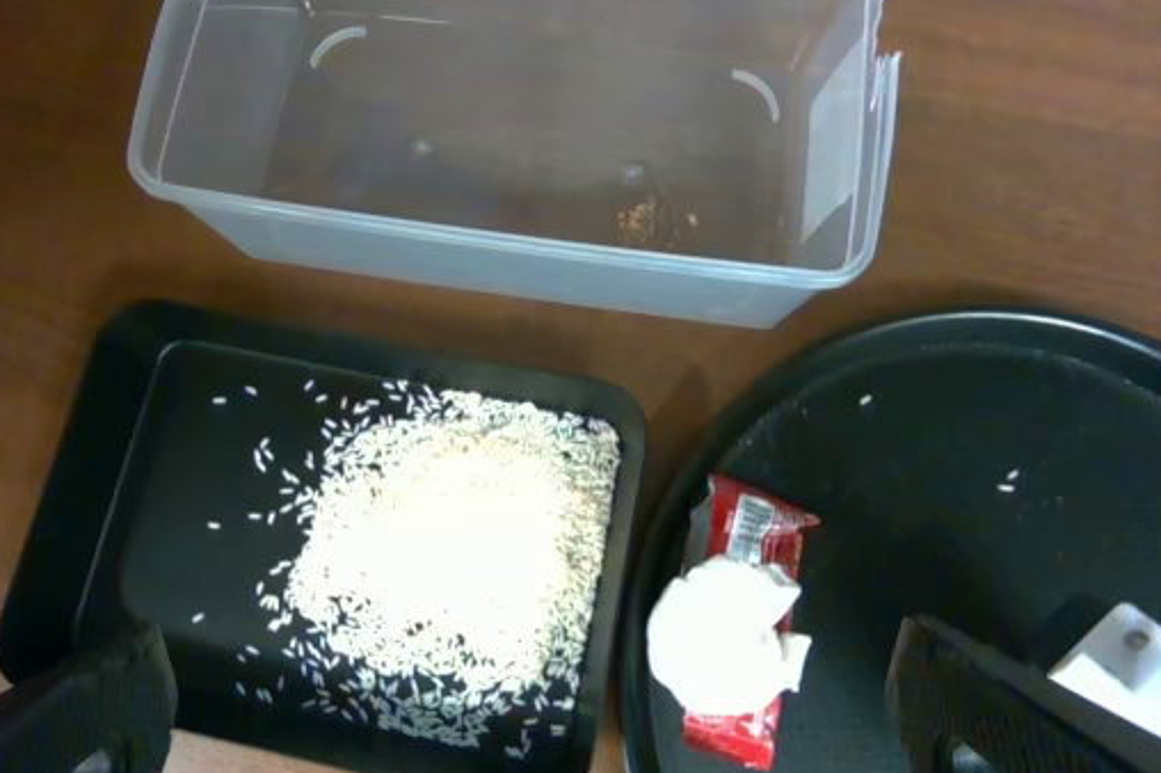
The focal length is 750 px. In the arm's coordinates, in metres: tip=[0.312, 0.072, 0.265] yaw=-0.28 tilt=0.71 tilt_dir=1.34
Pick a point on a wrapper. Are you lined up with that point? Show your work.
Wrapper: pixel (757, 529)
Where the gripper would land if lowered straight down: (557, 608)
Offset right in the image ≈ 0.089 m
Offset up in the image ≈ 0.035 m
Image right, in the arm's axes = (cos(yaw), sin(yaw)) = (cos(-0.28), sin(-0.28)) = (0.961, -0.276)
Image up, in the arm's axes = (-sin(yaw), cos(yaw)) = (0.276, 0.961)
Move = offset right × image right + offset up × image up = 0.089 × (0.961, -0.276) + 0.035 × (0.276, 0.961) = (0.095, 0.009) m
Target = tip + move = (0.312, 0.072) + (0.095, 0.009) = (0.407, 0.081) m
Distance to move = √(0.095² + 0.009²) = 0.095 m
Lined up (within 0.02 m)? 0.095 ≥ 0.02, so no
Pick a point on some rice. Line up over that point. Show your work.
Rice: pixel (446, 534)
Where the gripper would land if lowered straight down: (557, 608)
Offset right in the image ≈ -0.055 m
Offset up in the image ≈ 0.035 m
Image right, in the arm's axes = (cos(yaw), sin(yaw)) = (cos(-0.28), sin(-0.28)) = (0.961, -0.276)
Image up, in the arm's axes = (-sin(yaw), cos(yaw)) = (0.276, 0.961)
Move = offset right × image right + offset up × image up = -0.055 × (0.961, -0.276) + 0.035 × (0.276, 0.961) = (-0.043, 0.049) m
Target = tip + move = (0.312, 0.072) + (-0.043, 0.049) = (0.269, 0.121) m
Distance to move = √((-0.043)² + 0.049²) = 0.065 m
Lined up before the move (within 0.02 m)? 0.065 ≥ 0.02, so no
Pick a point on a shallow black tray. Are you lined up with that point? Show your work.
Shallow black tray: pixel (81, 534)
Where the gripper would land if lowered straight down: (557, 608)
Offset right in the image ≈ -0.234 m
Offset up in the image ≈ 0.033 m
Image right, in the arm's axes = (cos(yaw), sin(yaw)) = (cos(-0.28), sin(-0.28)) = (0.961, -0.276)
Image up, in the arm's axes = (-sin(yaw), cos(yaw)) = (0.276, 0.961)
Move = offset right × image right + offset up × image up = -0.234 × (0.961, -0.276) + 0.033 × (0.276, 0.961) = (-0.216, 0.096) m
Target = tip + move = (0.312, 0.072) + (-0.216, 0.096) = (0.096, 0.168) m
Distance to move = √((-0.216)² + 0.096²) = 0.236 m
Lined up (within 0.02 m)? 0.236 ≥ 0.02, so no
